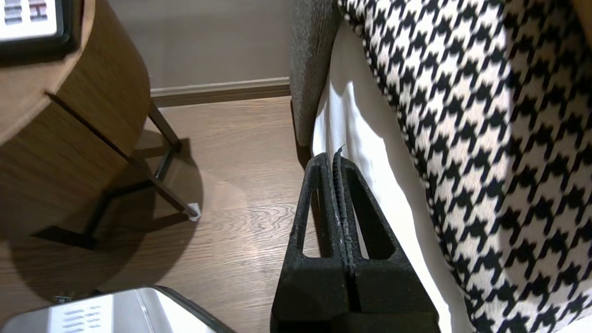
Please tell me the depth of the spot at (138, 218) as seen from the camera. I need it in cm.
87.1 cm
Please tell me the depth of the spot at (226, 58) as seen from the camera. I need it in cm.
86.0 cm
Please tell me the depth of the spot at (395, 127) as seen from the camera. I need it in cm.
29.8 cm
